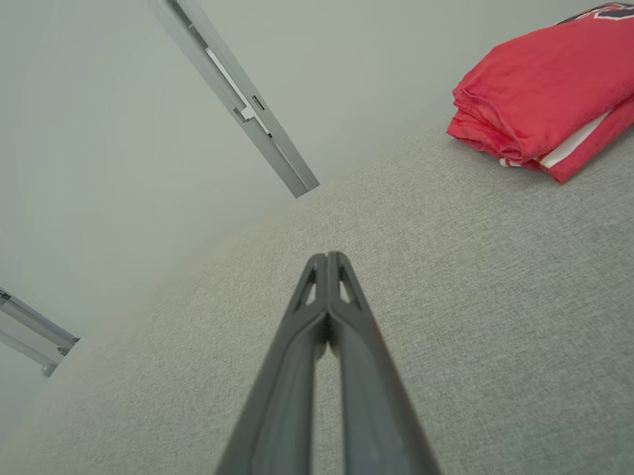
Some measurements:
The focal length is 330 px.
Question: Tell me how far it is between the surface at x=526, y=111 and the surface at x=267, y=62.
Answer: ~56.4 cm.

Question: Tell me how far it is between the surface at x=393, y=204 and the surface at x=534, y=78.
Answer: ~15.8 cm.

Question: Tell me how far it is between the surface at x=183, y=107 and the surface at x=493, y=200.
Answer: ~69.6 cm.

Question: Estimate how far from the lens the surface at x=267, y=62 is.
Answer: ~67.3 cm.

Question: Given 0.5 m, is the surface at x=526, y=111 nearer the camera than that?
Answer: Yes.

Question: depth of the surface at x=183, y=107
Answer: ~72.8 cm.

